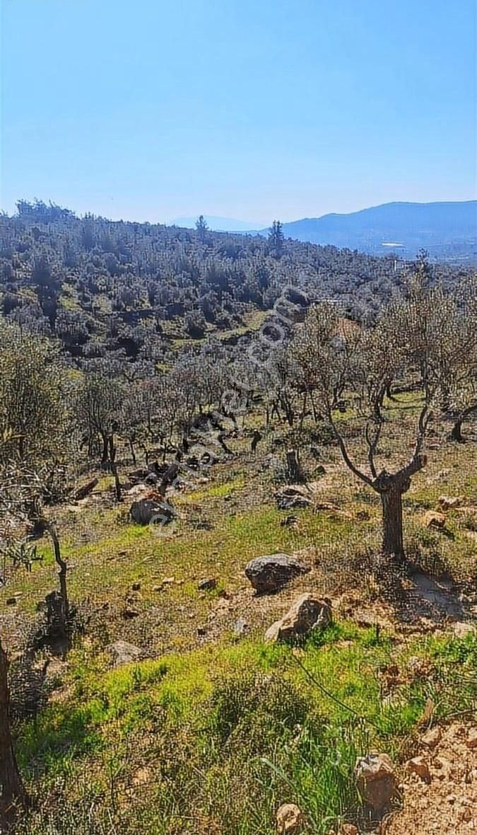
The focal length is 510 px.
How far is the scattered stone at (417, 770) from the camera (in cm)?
441.0
